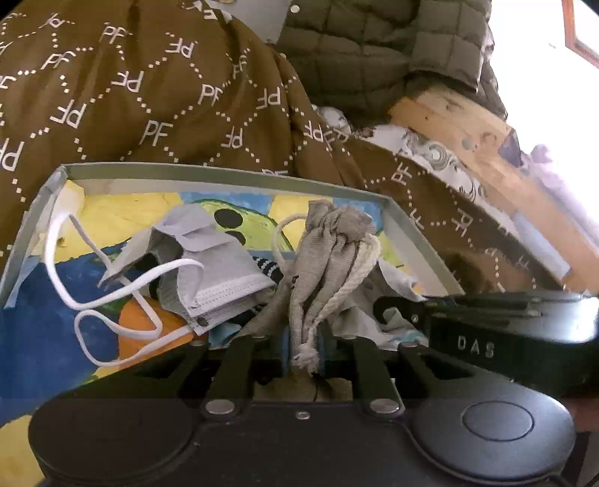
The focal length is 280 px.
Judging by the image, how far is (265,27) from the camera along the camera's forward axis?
65.5 cm

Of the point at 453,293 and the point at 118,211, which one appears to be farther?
the point at 453,293

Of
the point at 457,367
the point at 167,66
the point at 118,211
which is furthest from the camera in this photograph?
the point at 167,66

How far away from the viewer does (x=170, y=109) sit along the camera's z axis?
9.09 inches

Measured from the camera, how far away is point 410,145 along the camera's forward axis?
40.5cm

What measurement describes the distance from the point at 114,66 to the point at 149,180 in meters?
0.137

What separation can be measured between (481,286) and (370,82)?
437 millimetres

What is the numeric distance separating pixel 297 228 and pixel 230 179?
77 mm

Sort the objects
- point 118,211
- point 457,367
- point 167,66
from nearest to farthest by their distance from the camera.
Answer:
point 457,367
point 118,211
point 167,66

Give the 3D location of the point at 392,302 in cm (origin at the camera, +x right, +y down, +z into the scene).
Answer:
(5.7, 2.8, 16.9)

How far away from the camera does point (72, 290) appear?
13.6 centimetres

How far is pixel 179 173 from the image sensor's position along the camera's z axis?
0.221 metres

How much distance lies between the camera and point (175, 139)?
0.797 ft

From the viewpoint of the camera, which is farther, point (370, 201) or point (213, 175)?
point (370, 201)

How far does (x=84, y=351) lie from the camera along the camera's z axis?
11.6cm

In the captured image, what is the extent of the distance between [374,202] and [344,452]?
30.6 cm

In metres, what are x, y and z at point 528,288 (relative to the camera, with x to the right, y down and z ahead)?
(0.270, 0.037, 0.254)

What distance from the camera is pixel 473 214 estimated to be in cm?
32.5

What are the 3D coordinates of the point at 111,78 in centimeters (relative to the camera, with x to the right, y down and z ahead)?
(-18.6, -17.4, 17.9)

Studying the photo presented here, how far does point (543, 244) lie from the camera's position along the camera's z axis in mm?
337

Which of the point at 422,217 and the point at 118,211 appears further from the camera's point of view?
the point at 422,217

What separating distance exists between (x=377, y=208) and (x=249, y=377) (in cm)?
28.5

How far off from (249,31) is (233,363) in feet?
1.408
